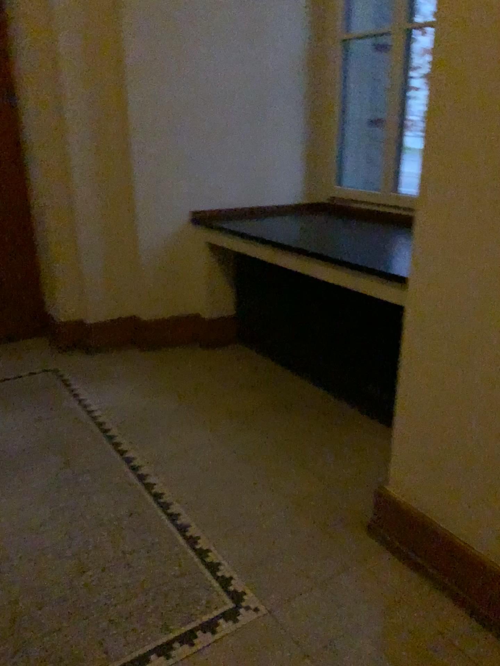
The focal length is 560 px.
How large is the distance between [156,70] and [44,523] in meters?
2.66

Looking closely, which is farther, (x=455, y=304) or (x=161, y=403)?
(x=161, y=403)

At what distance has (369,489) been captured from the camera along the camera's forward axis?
2.43 metres

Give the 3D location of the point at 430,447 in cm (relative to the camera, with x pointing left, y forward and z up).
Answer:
(-61, 187, -41)

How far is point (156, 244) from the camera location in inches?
149

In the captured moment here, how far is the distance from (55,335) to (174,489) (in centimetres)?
207

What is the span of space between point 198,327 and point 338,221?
1.30 meters

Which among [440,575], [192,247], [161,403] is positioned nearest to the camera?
[440,575]

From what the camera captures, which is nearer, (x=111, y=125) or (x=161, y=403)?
(x=161, y=403)

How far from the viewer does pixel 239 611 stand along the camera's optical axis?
182 centimetres

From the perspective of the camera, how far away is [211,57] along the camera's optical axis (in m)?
3.53

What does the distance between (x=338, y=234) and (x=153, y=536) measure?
2580mm

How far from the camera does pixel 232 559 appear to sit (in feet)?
6.68

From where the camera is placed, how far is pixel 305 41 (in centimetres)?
376

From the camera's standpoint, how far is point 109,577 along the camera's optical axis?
76.5 inches

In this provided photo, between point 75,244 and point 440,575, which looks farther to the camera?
point 75,244

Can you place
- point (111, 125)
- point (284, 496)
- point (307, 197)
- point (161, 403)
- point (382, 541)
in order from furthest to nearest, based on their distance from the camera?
point (307, 197)
point (111, 125)
point (161, 403)
point (284, 496)
point (382, 541)

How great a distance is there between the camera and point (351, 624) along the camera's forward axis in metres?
1.78

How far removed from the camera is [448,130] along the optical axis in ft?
5.22

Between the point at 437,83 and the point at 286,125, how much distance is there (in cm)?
244

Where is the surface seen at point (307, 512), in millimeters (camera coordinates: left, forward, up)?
(-239, 2283, -767)

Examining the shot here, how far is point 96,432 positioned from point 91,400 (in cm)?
37

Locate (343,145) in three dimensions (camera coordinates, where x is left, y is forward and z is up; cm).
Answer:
(-69, 405, 131)
